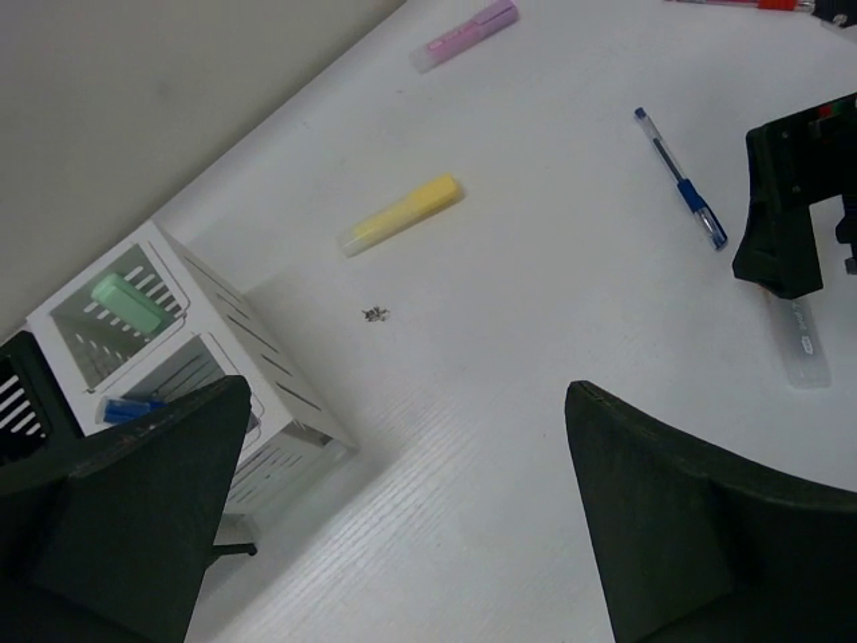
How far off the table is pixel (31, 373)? 0.130 meters
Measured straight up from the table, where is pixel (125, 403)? 0.134 meters
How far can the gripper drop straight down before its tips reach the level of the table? 0.255 meters
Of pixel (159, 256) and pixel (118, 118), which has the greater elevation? pixel (159, 256)
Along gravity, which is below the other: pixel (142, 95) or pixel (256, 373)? pixel (142, 95)
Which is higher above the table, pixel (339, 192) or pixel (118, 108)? pixel (118, 108)
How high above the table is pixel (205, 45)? 0.097 meters
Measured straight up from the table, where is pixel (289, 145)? 0.000 meters
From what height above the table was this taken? 0.397 meters
